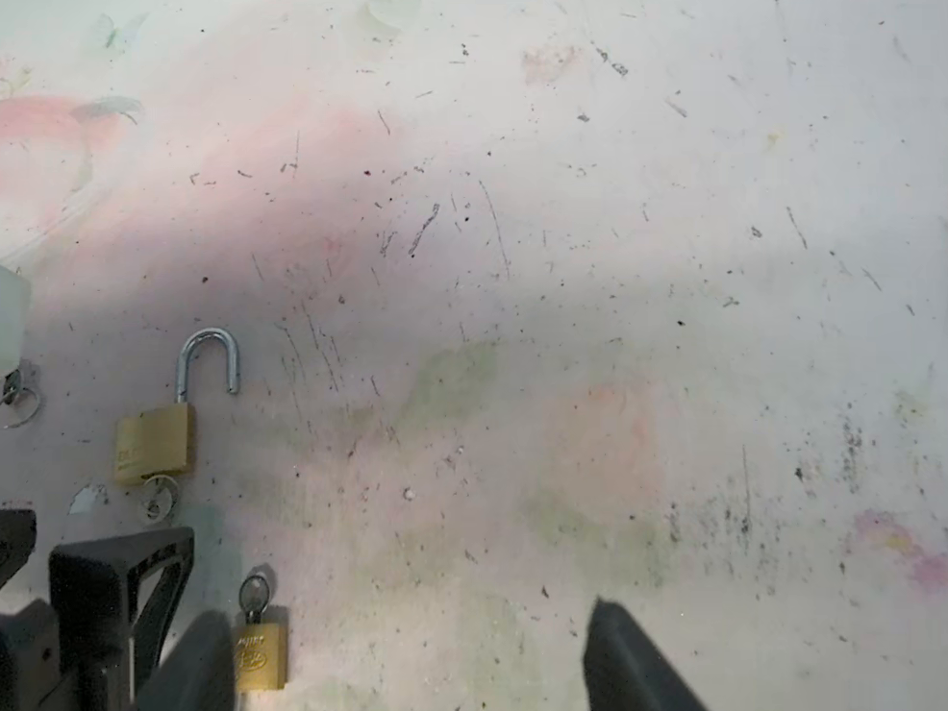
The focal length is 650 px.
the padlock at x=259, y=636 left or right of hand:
left
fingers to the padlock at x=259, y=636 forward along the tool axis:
92 mm
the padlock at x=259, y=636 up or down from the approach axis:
down
